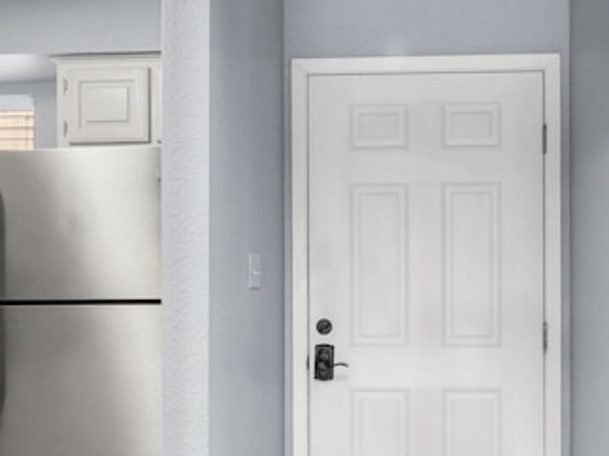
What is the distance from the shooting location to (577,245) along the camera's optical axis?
2689 mm

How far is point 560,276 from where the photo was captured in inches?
111

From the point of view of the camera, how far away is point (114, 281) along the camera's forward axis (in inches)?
97.9

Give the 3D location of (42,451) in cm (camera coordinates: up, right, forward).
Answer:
(-72, -83, 250)

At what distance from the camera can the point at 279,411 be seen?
9.51 ft

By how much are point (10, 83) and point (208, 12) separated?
6.56ft

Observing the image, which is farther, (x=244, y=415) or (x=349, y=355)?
(x=349, y=355)

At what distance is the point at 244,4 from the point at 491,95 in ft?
3.34

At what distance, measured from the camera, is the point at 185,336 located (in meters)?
2.01

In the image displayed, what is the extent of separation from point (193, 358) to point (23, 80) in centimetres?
221

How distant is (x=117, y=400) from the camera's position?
246 cm

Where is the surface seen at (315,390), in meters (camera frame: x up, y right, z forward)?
(-0.64, 0.04, 2.96)

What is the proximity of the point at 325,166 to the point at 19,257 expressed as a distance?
1.14 meters

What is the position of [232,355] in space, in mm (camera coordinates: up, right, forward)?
(-371, -205, 2228)

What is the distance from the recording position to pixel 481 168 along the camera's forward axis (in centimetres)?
292

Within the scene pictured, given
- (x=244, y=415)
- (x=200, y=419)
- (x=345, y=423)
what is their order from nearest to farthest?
(x=200, y=419), (x=244, y=415), (x=345, y=423)

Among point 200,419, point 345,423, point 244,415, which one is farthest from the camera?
point 345,423

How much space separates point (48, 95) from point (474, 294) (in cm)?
215

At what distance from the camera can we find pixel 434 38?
3.03 metres

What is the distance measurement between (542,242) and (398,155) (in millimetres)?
651

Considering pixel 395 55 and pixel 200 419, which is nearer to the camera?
pixel 200 419

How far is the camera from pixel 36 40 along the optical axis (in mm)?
3335
